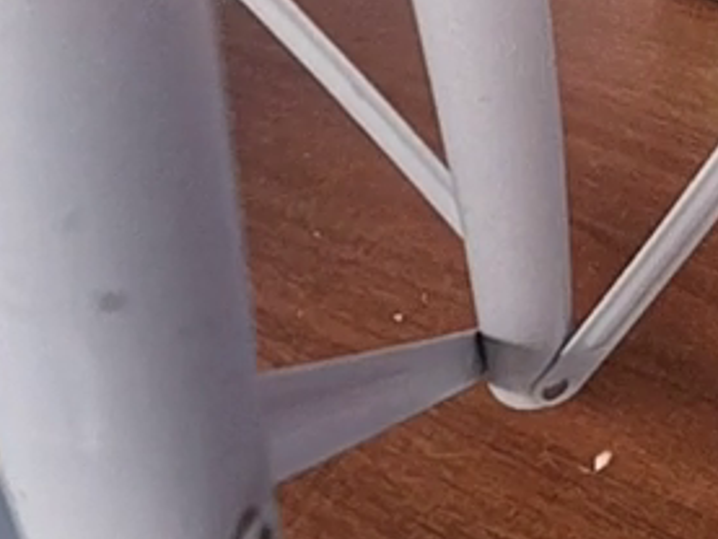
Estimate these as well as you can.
What distance separates the surface at 359,527 from the camera? Roughly is fine.
=> In this image, the depth of the surface at 359,527 is roughly 19 cm.
depth from camera for the surface at 587,537
Roughly is fine.
=> The image puts the surface at 587,537 at a depth of 18 cm.
From where the camera sits, does the surface at 662,397 lie nearer than the surface at 436,288?
=> yes
For this image, determine the depth of the surface at 659,413. Roughly is fine.
=> By my estimate, the surface at 659,413 is 20 cm from the camera.
